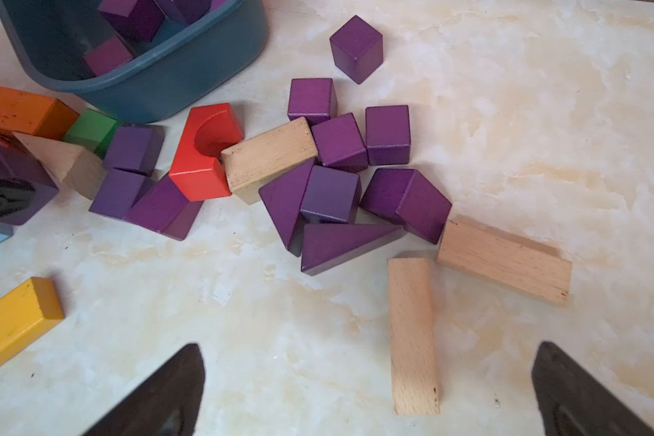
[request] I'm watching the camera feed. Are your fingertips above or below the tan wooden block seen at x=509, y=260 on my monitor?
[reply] The fingertips appear below the tan wooden block seen at x=509, y=260 in the image.
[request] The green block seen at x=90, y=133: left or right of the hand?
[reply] Left.
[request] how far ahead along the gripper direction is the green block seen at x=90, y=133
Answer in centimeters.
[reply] Around 17.3 centimeters to go.
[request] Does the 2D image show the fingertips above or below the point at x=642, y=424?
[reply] In the 2D image, the fingertips are above the point at x=642, y=424.
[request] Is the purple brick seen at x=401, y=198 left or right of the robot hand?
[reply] Right!
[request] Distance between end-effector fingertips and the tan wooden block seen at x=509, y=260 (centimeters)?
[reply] Estimated at 13.7 centimeters.
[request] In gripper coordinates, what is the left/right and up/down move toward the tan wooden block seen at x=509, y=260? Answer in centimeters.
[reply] The gripper should go 8.5 centimeters to the right and 4.6 centimeters down.
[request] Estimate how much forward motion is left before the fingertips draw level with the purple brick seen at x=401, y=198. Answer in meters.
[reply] Close to 0.115 meters.
